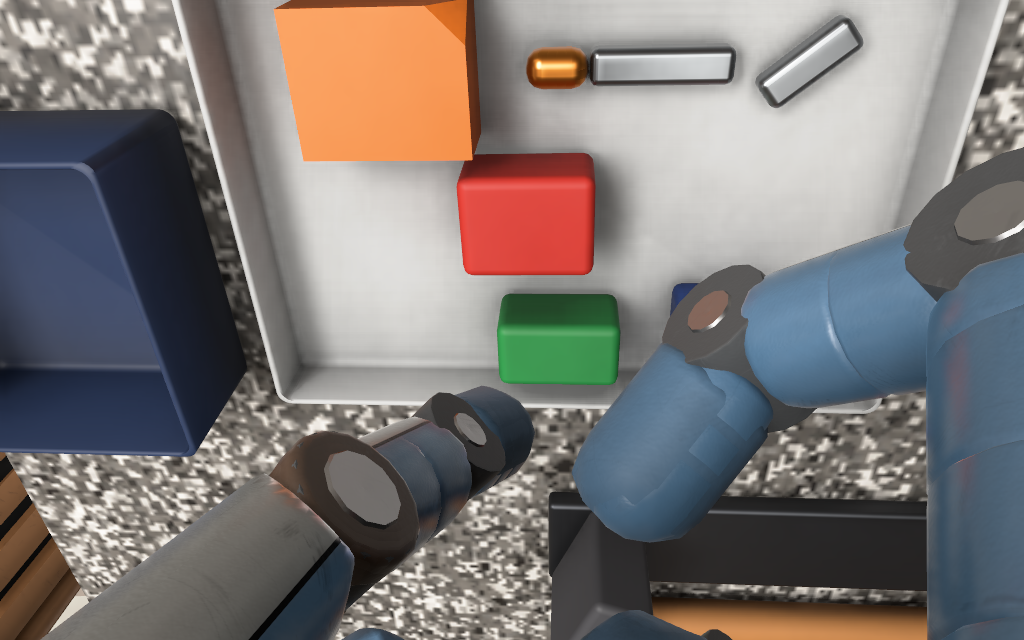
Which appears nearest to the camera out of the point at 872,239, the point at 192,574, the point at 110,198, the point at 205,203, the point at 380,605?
the point at 192,574

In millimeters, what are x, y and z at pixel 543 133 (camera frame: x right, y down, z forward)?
(12, -71, 273)

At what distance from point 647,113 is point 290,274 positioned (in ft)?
0.54

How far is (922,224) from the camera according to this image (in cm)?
8.7

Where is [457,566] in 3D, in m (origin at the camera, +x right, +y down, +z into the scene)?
(-0.032, 0.145, 0.421)

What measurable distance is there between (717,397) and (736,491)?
29.2cm

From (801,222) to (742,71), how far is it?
0.220 feet

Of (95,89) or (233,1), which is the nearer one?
(233,1)

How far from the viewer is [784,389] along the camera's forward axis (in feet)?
0.33

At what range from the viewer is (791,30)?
0.813 feet

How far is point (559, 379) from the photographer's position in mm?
298

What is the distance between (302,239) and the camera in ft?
1.00

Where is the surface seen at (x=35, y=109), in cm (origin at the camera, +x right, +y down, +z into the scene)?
(-19.0, -8.4, 28.5)

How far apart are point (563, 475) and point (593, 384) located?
94 millimetres

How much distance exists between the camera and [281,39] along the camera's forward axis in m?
0.23

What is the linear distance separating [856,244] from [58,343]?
364mm

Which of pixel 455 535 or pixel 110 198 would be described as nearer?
pixel 110 198

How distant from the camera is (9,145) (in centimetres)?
24.6

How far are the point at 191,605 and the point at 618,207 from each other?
9.57 inches

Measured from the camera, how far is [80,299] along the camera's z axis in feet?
1.08

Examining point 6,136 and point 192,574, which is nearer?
point 192,574

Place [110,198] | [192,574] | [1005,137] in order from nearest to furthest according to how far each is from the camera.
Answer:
[192,574], [110,198], [1005,137]

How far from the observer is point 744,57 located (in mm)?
254
